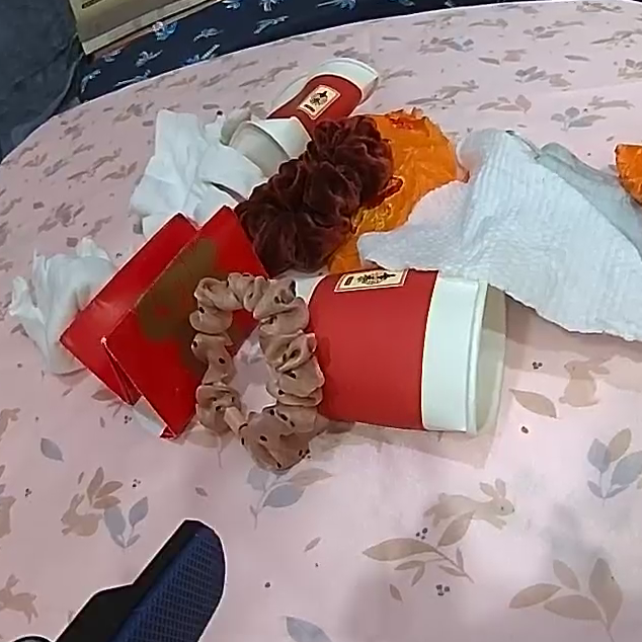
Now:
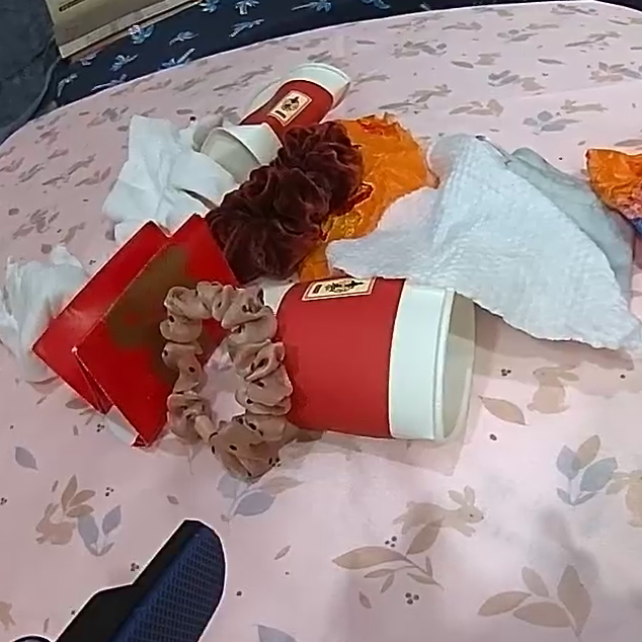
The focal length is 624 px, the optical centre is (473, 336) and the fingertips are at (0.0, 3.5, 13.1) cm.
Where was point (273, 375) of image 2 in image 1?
[305, 367]
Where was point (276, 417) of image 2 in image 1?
[307, 409]
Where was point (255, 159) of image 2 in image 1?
[284, 152]
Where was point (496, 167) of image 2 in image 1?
[527, 162]
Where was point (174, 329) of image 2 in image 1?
[204, 320]
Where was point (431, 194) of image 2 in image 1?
[462, 189]
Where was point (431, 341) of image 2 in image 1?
[465, 333]
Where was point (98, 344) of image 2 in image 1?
[127, 336]
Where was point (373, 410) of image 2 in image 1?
[405, 402]
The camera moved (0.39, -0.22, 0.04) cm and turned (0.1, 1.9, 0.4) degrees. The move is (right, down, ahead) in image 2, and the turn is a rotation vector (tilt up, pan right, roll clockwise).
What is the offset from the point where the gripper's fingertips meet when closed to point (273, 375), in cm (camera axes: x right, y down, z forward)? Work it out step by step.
Same point in image 1: (305, 367)
Lens distortion: too large to triangulate
Depth: about 21.1 cm
Right of the camera: about -7.0 cm
Down from the camera: about 1.4 cm
From the fingertips = (right, down, depth) - fingertips = (-7.0, 1.4, 21.1) - (0.0, 3.5, 13.1) = (-7.0, -2.1, 8.0) cm
Between the fingers? no
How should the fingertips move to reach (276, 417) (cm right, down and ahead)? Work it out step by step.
Same point in image 1: (307, 409)
Lens distortion: small
Without the rotation = (307, 409) rotated by (-0.1, -1.9, -0.4) degrees = (285, 412)
Disparity in x = 285 - 276 = 9 px, too small to triangulate
Depth: about 21.2 cm
Right of the camera: about -6.9 cm
Down from the camera: about 2.9 cm
From the fingertips = (right, down, depth) - fingertips = (-6.9, 2.9, 21.2) - (0.0, 3.5, 13.1) = (-6.9, -0.6, 8.1) cm
Between the fingers? no
